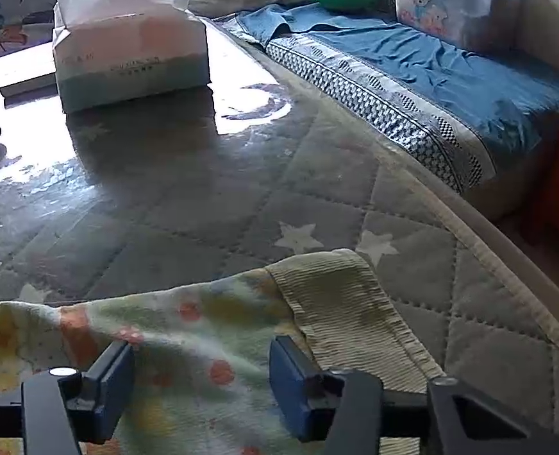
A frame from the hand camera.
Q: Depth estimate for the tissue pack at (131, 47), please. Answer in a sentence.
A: The tissue pack at (131, 47) appears at a camera distance of 32.7 centimetres.
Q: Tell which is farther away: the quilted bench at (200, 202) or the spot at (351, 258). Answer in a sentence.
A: Between the quilted bench at (200, 202) and the spot at (351, 258), the greater distance from the camera belongs to the quilted bench at (200, 202).
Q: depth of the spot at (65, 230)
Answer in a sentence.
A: Relative to the camera, the spot at (65, 230) sits at a depth of 23.2 centimetres.
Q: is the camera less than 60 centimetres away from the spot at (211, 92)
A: yes
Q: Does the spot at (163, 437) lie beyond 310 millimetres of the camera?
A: no
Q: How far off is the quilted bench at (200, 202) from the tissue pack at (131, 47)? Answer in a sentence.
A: The straight-line distance between the tissue pack at (131, 47) and the quilted bench at (200, 202) is 15.9 centimetres.
